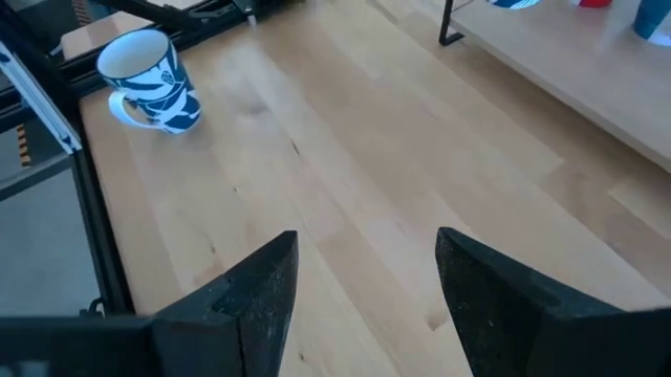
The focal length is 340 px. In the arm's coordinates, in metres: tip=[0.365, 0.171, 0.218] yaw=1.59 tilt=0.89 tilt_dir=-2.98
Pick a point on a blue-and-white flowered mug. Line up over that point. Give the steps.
Blue-and-white flowered mug: at (141, 68)
Going straight down, the gripper lands at: (389, 332)
Error right in the image ~ -0.243 m
Error up in the image ~ 0.256 m
Image right, in the arm's axes = (cos(yaw), sin(yaw)) = (cos(1.59), sin(1.59)) = (-0.019, 1.000)
Image up, in the arm's axes = (-sin(yaw), cos(yaw)) = (-1.000, -0.019)
Move = error right * image right + error up * image up = -0.243 * (-0.019, 1.000) + 0.256 * (-1.000, -0.019) = (-0.251, -0.248) m
Goal = tip + move = (0.365, 0.171) + (-0.251, -0.248) = (0.114, -0.077) m
Distance to move = sqrt((-0.251)**2 + (-0.248)**2) = 0.353 m
Lined up before the move (within 0.02 m)? 0.353 >= 0.02, so no
